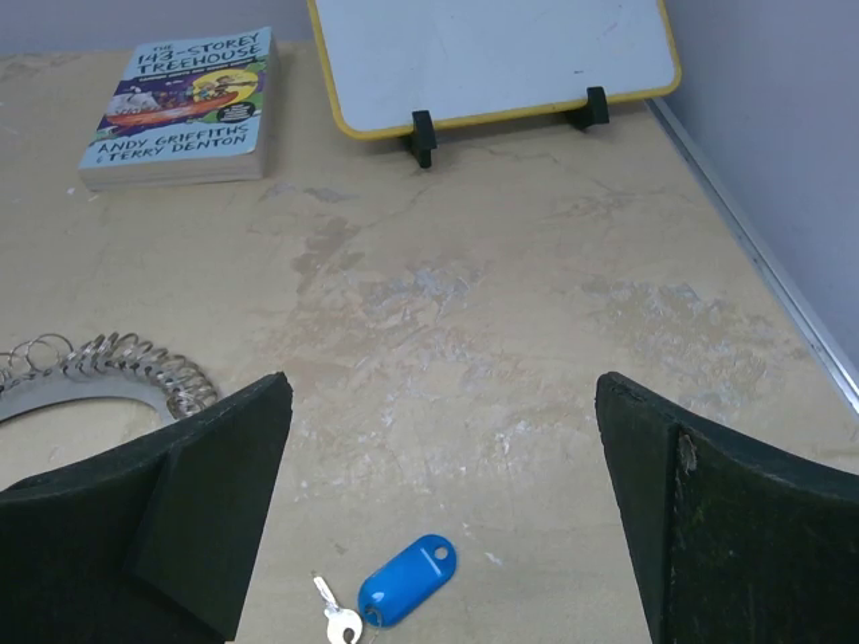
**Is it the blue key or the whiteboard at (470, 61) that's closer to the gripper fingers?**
The blue key.

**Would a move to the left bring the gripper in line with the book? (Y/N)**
Y.

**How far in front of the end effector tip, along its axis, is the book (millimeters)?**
311 mm.

